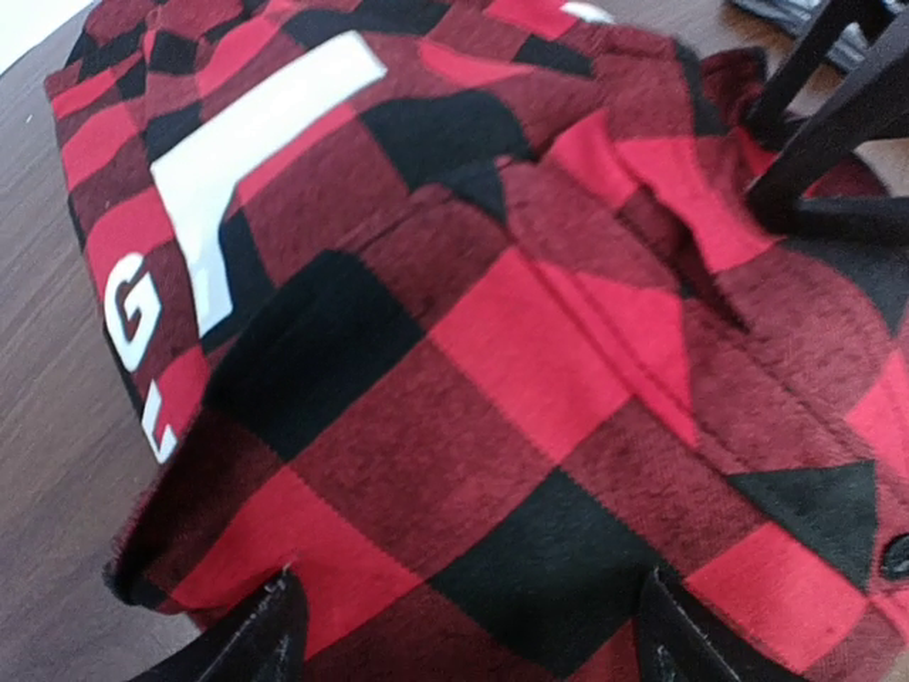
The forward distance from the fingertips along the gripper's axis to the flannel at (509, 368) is 2.2cm.
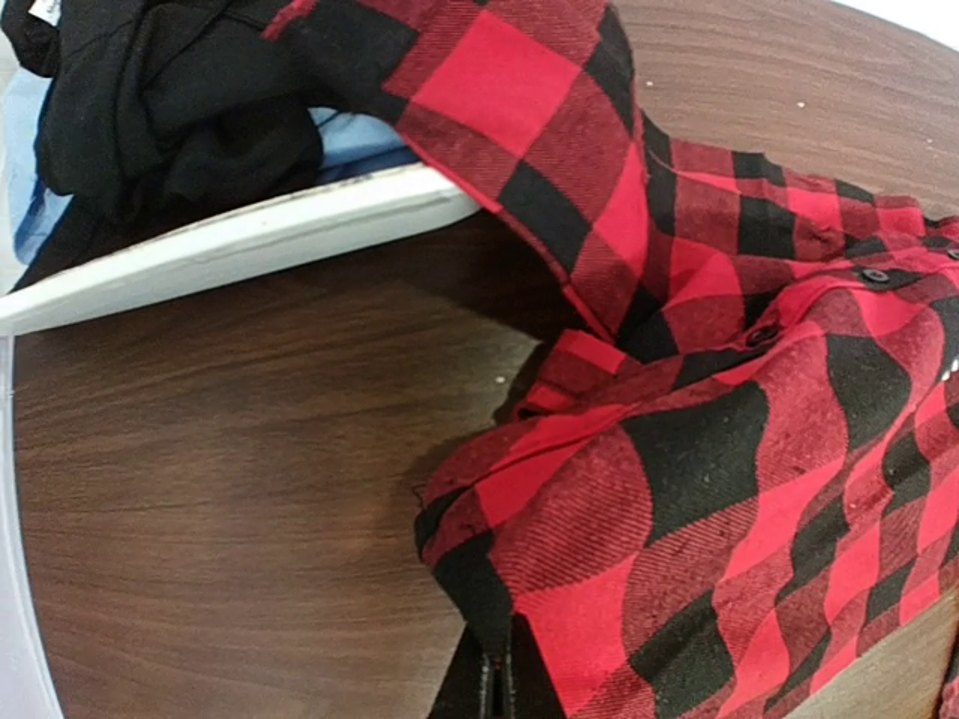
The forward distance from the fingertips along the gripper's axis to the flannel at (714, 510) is 3.7cm.
